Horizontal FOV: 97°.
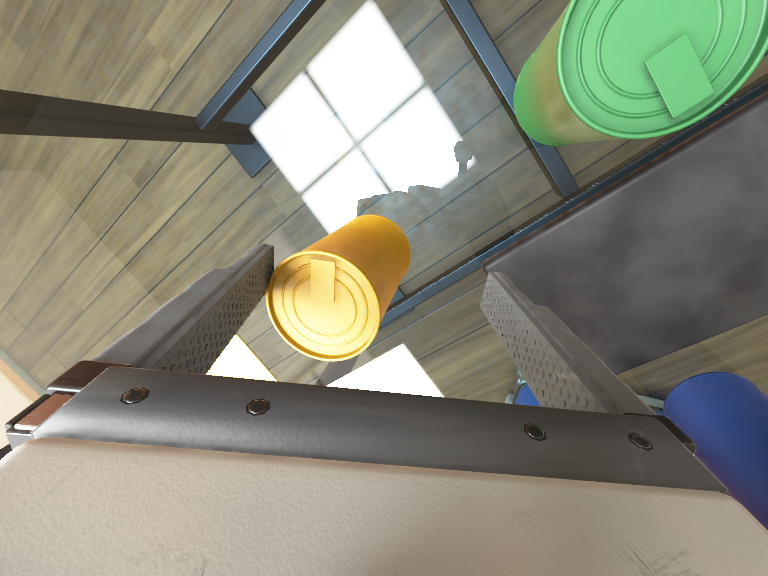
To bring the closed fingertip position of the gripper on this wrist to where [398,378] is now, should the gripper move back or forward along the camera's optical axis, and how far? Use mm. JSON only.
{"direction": "forward", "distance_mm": 129}

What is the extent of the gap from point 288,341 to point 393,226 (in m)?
0.13

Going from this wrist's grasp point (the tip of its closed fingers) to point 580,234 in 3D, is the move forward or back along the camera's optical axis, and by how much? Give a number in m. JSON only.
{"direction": "forward", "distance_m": 0.037}

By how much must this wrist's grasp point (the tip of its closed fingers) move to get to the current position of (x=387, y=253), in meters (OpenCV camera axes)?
(0.004, -0.016, 0.019)

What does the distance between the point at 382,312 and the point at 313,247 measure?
0.05 metres

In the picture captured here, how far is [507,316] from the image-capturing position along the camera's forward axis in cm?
17.3

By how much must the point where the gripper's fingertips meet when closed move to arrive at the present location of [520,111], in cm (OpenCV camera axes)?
(9.1, -10.9, 1.5)

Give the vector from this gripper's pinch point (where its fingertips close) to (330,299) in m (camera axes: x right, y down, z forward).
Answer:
(-0.028, 0.013, -0.020)

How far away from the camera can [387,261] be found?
8.65 inches

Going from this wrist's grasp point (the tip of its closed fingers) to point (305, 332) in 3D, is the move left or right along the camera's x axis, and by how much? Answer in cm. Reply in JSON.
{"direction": "left", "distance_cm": 4.5}

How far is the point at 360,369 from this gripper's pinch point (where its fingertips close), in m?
0.16

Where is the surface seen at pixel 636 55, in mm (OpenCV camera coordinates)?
(94, -86, 126)

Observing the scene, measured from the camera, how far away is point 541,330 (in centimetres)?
14.3

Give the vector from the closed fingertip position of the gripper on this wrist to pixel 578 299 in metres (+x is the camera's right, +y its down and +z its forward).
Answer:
(0.151, 0.016, 0.053)

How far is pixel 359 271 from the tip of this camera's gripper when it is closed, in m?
0.03

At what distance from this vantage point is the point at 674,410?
279 millimetres

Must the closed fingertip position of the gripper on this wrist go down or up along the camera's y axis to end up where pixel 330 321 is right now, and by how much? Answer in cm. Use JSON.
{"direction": "down", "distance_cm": 2.6}

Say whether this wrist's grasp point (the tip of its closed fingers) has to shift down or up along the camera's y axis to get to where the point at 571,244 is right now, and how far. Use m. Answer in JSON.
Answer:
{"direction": "up", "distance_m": 0.025}

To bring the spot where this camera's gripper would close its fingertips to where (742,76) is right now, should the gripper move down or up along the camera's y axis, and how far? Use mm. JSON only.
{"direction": "up", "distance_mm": 68}

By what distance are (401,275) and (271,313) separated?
101mm
